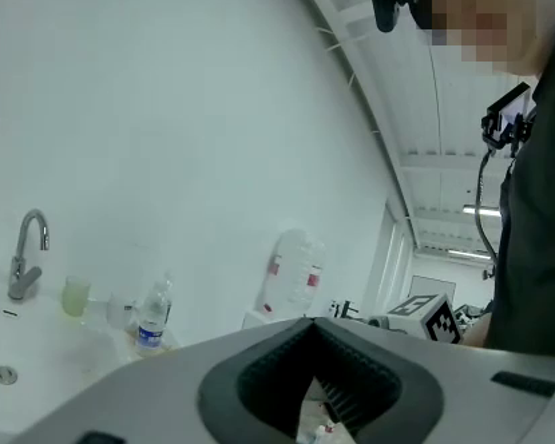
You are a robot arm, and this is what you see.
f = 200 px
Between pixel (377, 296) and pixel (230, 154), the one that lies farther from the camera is pixel (377, 296).
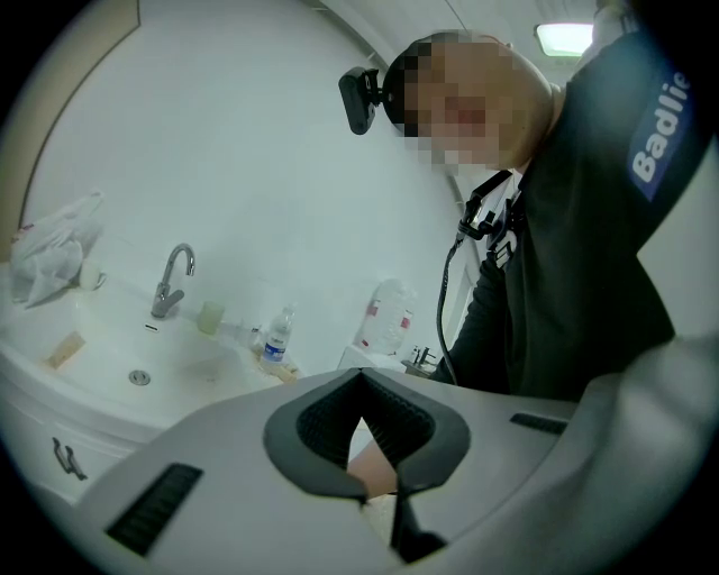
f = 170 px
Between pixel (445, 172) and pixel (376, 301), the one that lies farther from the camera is pixel (445, 172).
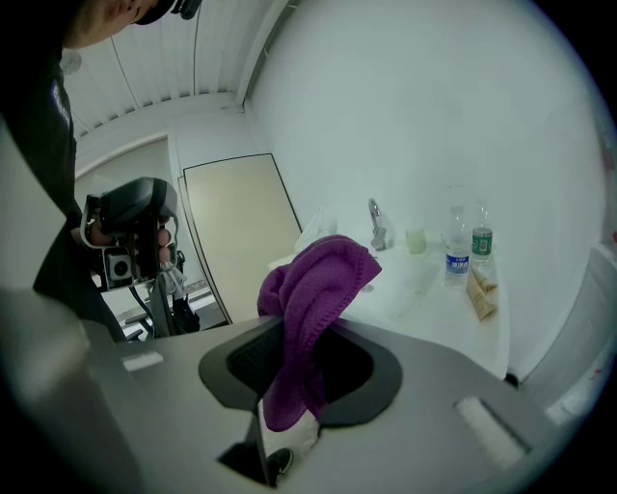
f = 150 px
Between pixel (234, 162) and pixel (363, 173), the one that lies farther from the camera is pixel (234, 162).
